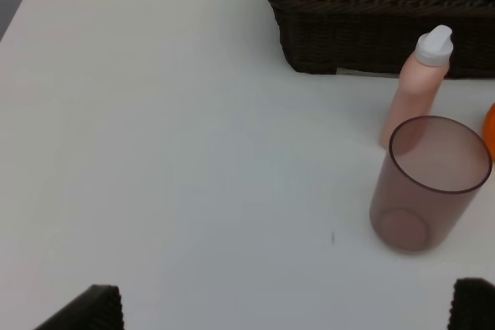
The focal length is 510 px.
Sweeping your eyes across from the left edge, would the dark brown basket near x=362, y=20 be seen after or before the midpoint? after
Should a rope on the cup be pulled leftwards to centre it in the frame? yes
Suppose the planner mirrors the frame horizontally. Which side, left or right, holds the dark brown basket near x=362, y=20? left
